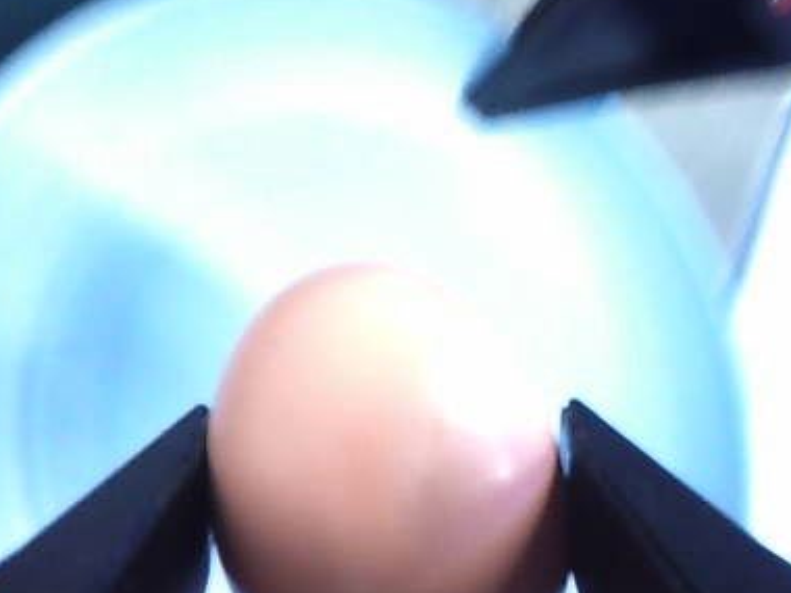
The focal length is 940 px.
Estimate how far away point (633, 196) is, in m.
0.250
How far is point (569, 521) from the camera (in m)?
0.113
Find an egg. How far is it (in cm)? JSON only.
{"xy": [388, 481], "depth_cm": 9.4}
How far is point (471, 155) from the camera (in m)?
0.252
